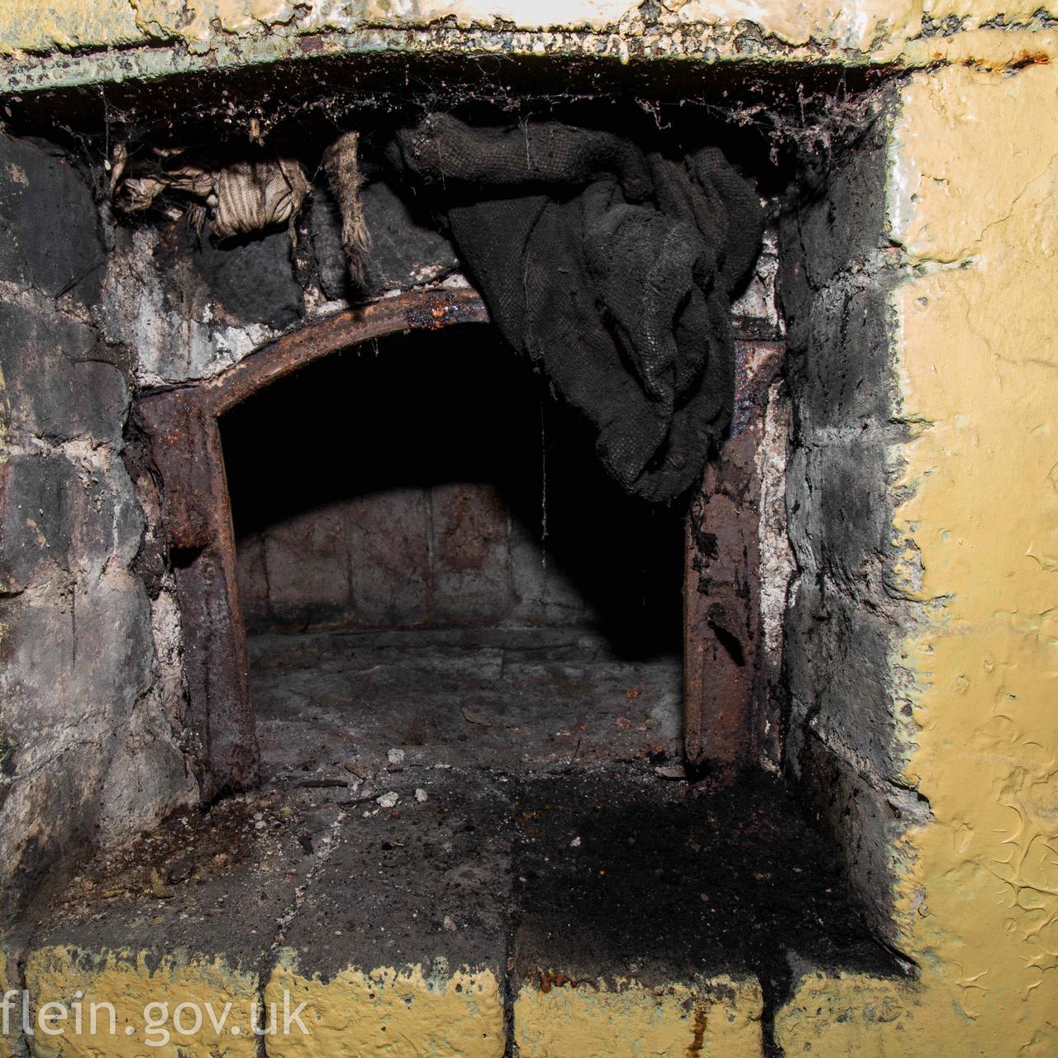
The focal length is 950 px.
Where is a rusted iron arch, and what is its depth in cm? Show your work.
Position in the image: (212, 517)
Endpoints: (202, 788), (335, 313)
Size in the image = sqrt((335 - 202)^2 + (788 - 313)^2) = 493 px
Real size ≈ 51.7 cm
Depth = focal length * real size / size in the image = 950 * 51.7 / 493 = 99.6 cm
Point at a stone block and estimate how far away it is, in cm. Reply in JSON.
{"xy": [39, 221], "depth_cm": 83.5}
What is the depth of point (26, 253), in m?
0.82
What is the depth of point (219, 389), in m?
0.98
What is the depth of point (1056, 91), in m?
0.73
